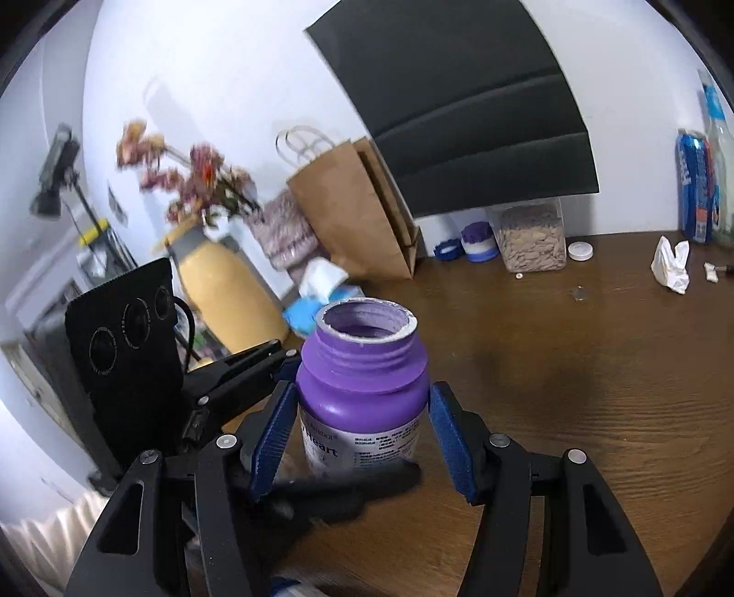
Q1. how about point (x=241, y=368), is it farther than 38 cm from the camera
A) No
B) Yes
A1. A

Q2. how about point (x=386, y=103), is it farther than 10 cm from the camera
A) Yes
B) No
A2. A

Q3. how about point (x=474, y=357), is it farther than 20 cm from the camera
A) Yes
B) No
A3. A

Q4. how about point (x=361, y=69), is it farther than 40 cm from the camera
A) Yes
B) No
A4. B

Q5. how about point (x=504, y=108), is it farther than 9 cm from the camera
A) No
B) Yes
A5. B

